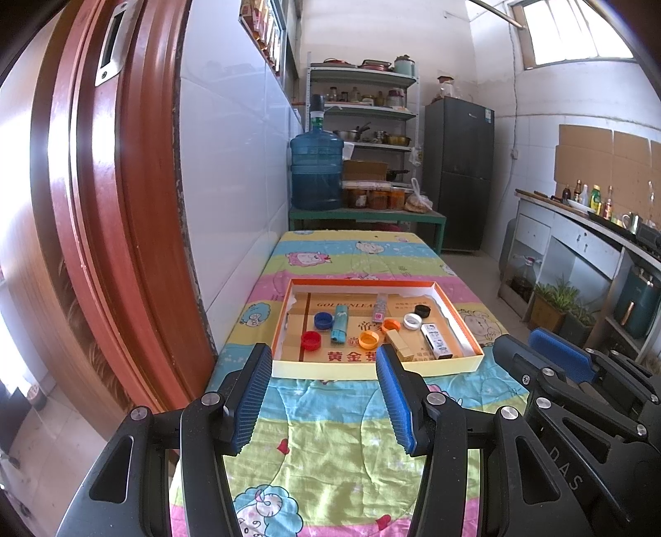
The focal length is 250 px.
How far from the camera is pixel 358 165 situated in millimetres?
1253

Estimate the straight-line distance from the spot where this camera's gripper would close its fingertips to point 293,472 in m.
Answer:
0.17

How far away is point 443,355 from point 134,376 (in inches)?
16.82

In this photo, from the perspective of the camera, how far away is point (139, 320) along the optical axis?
211 millimetres

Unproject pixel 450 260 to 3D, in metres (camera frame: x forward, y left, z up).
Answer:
(2.115, -1.120, 0.212)

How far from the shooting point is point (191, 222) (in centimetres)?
27.2

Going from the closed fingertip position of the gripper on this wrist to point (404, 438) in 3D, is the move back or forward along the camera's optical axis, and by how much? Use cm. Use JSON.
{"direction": "back", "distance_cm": 6.3}

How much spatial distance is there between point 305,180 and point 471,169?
1.67 m

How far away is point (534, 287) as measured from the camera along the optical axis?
115.7 centimetres

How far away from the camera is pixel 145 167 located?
17.3 centimetres

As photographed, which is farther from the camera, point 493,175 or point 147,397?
point 493,175

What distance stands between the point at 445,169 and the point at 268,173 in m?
1.84

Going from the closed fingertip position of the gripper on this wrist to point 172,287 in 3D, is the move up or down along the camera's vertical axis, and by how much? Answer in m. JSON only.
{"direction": "up", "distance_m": 0.030}

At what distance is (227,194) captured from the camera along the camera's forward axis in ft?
1.26

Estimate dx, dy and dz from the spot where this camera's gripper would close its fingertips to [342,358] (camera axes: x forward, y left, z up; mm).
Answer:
(228, -23, -74)

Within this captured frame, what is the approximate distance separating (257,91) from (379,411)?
0.69 meters

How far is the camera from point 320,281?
511mm

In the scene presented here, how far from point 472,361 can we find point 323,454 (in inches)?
9.37

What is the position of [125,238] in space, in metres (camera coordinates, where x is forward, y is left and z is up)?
(0.171, 0.176, 0.039)

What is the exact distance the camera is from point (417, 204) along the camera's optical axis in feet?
4.06

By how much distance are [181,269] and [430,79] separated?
292.0 centimetres

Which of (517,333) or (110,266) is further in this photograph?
(517,333)

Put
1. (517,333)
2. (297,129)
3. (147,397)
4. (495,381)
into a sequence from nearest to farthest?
(147,397) < (495,381) < (517,333) < (297,129)

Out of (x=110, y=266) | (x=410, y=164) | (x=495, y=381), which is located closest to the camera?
(x=110, y=266)

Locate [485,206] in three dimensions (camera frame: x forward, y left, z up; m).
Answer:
(2.051, -1.542, 0.744)

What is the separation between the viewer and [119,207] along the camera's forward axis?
0.516ft

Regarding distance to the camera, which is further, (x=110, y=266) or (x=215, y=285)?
(x=215, y=285)
